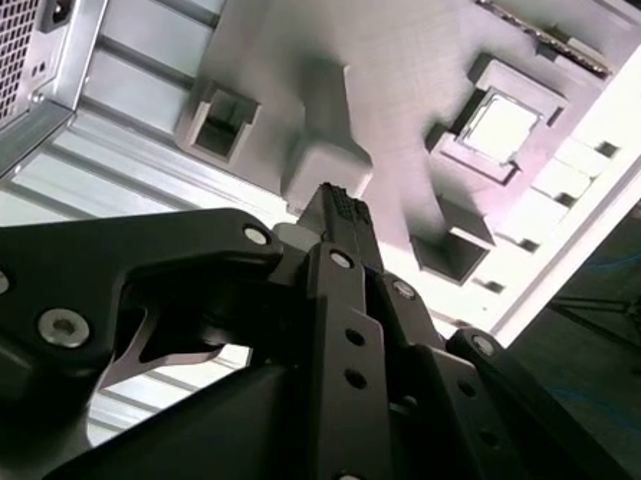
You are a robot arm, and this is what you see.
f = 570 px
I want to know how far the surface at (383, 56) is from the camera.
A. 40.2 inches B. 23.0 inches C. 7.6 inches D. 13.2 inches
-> D
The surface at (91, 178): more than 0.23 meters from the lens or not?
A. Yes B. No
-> A
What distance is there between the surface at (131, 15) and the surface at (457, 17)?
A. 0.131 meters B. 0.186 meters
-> B
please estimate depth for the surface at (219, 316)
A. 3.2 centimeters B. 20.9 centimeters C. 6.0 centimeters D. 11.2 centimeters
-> D
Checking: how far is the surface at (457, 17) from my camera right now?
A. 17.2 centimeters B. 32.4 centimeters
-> B
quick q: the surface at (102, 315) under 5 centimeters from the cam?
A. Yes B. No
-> B
